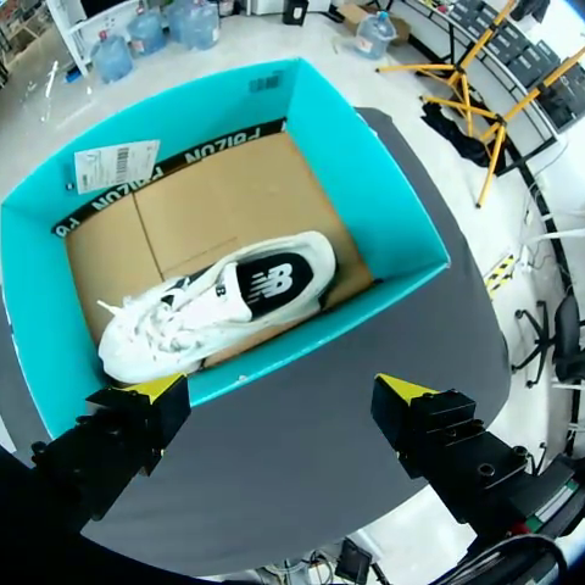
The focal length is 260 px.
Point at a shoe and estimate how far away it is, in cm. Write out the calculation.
Location: (167, 329)
Edge pixels: (203, 269), (231, 344)
Size in the image = √((231 - 203)² + (344 - 269)²) = 80 px
Physical size ≈ 7.3 cm
Depth = focal length · physical size / size in the image = 260 · 7.3 / 80 = 23.7 cm
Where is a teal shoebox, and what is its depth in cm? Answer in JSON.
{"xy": [284, 96], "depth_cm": 27.4}
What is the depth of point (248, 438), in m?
0.302
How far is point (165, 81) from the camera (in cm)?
120.2
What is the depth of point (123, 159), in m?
0.244
